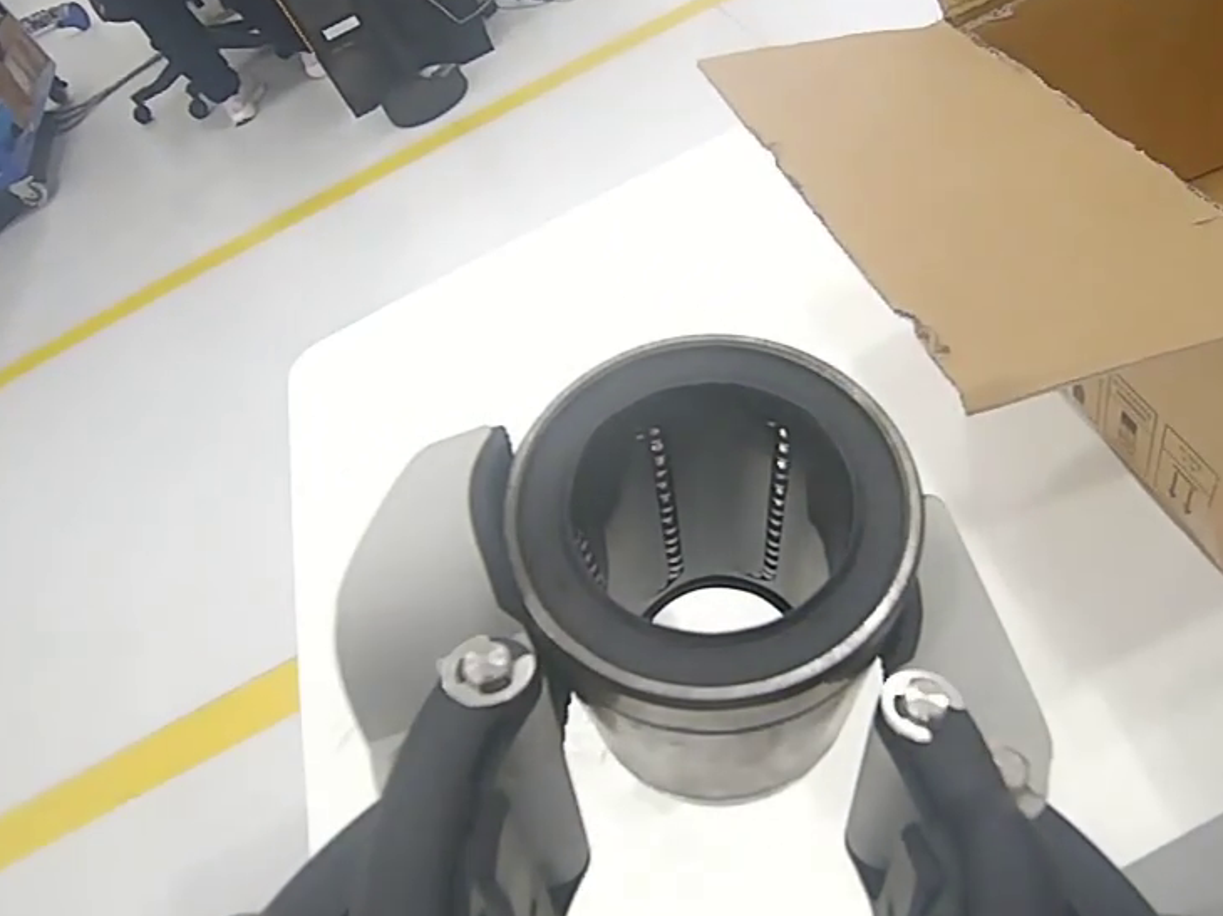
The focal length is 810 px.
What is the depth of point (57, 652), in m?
1.445
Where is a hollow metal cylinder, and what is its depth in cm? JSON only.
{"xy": [691, 466], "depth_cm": 12.4}
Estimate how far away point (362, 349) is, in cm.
63.4
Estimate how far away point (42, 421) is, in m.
1.929
